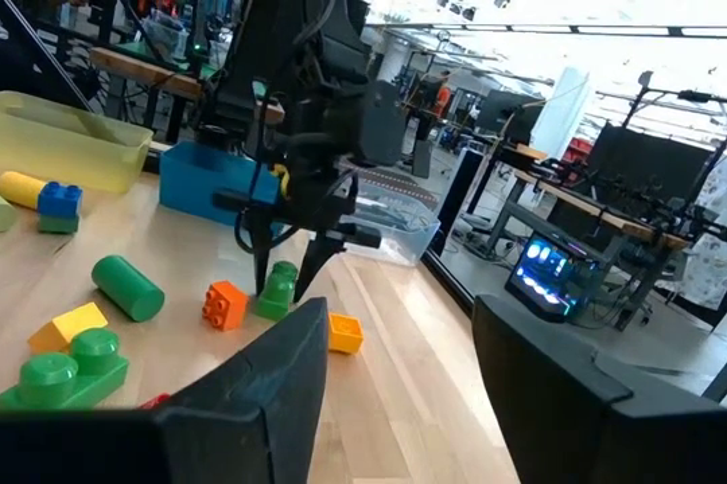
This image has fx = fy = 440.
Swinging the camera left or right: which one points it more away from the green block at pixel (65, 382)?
right

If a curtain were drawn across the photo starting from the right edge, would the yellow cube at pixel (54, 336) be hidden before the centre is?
no

